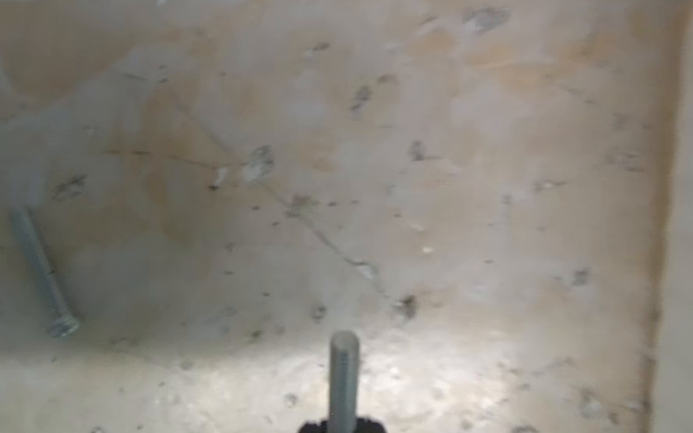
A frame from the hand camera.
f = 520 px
The distance from the camera to point <383, 94> is 0.147 m.
A straight line from point <624, 255> to point <383, 94> would be 0.087 m long.
The straight-line distance between point <4, 315> and point <610, 287> is 0.172 m.
distance from point <72, 364> to point <433, 164> is roughly 0.112 m
The camera sees point <433, 164> at a depth of 0.151 m.
The photo places point <224, 68> at a depth of 0.141 m.
The distance from the camera to point <624, 255> comes out to 0.160 m.
Point <610, 287> lies at roughly 0.161 m from the camera.
